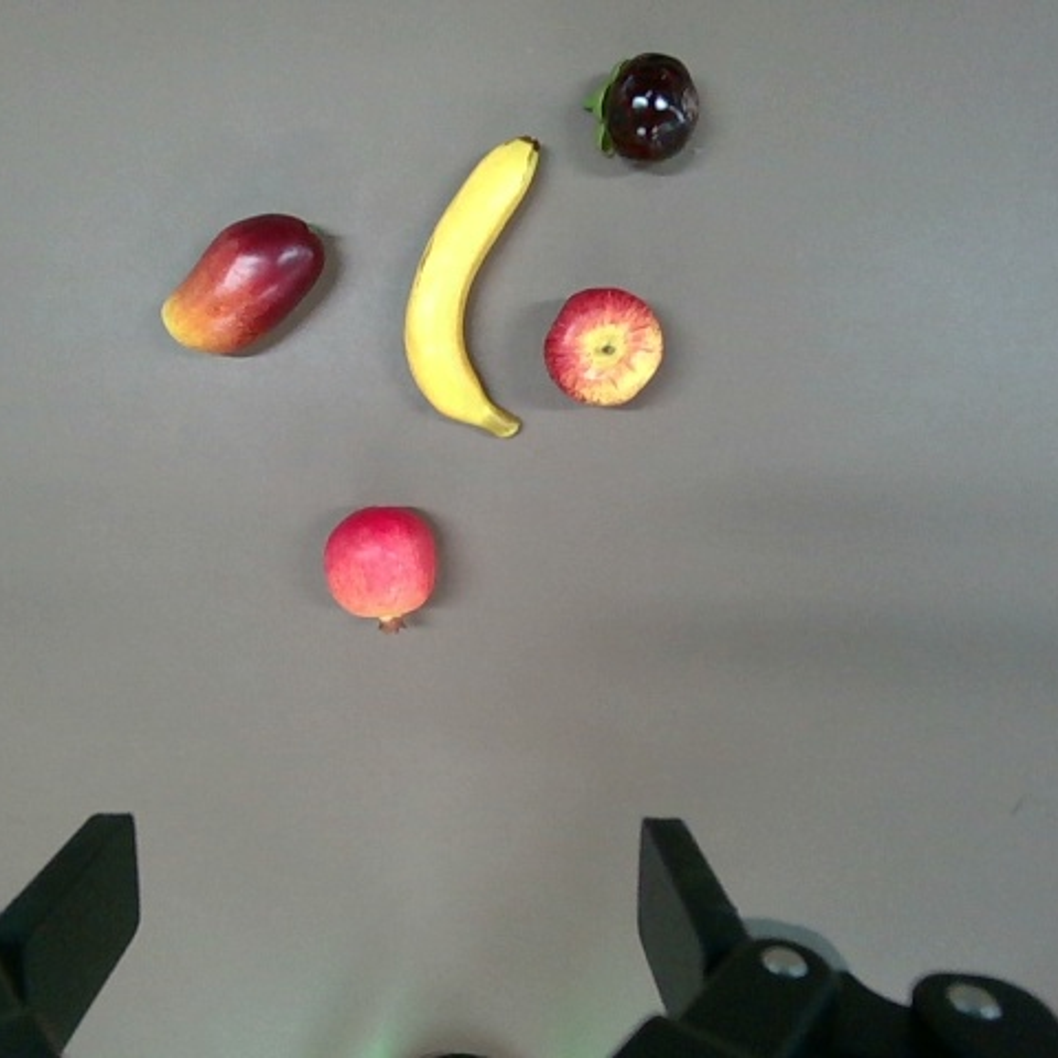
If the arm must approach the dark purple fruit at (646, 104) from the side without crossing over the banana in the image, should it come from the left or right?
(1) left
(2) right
2

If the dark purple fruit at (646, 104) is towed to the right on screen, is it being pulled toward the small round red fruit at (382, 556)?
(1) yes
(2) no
2

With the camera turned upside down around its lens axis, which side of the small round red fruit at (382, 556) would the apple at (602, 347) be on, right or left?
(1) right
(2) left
2

